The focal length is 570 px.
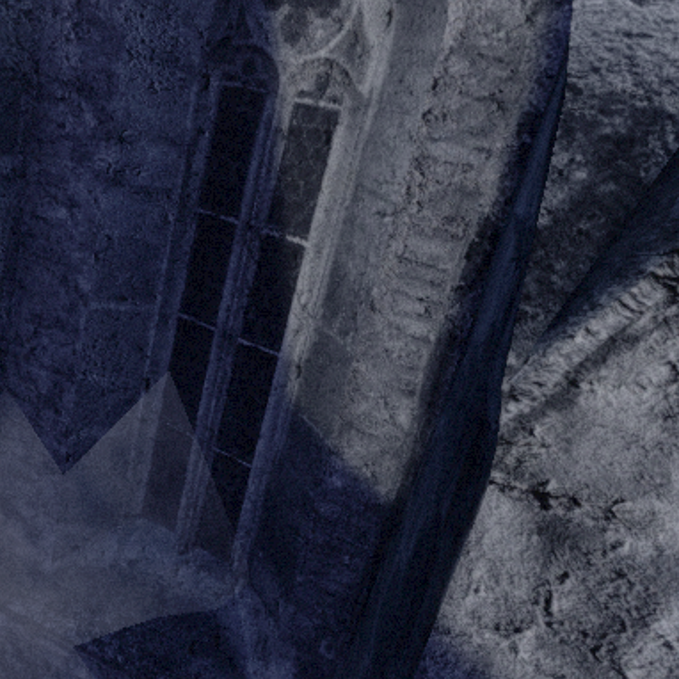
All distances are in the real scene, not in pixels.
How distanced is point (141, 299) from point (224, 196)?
2.27 ft

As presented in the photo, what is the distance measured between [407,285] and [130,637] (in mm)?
2488

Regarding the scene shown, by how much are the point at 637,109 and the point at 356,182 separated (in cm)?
121

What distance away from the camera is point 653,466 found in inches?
45.0

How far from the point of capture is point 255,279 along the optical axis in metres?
2.78

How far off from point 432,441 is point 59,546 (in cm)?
234

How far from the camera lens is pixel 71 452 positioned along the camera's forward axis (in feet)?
10.0

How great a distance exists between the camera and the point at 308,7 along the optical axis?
2385 millimetres

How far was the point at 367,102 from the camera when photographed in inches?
93.8

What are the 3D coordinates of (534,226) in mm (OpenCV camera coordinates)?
(493, -296, 1497)

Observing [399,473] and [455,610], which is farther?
[399,473]

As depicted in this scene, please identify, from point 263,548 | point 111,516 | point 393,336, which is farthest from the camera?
point 111,516

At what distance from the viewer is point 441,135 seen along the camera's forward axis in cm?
216

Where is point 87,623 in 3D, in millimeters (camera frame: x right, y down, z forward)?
(-1424, 1580, 3201)

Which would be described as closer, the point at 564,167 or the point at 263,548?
the point at 564,167

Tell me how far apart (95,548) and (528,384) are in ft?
10.1

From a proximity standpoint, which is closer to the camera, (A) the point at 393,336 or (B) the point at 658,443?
(B) the point at 658,443

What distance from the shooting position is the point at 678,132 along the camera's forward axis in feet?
4.62

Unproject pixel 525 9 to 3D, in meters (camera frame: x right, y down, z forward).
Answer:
(0.64, -1.16, 1.98)

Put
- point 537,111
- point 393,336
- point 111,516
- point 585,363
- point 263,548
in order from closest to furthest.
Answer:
point 585,363, point 537,111, point 393,336, point 263,548, point 111,516

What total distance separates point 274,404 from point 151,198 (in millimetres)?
1201

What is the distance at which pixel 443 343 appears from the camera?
239 cm

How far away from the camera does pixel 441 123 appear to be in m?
2.14
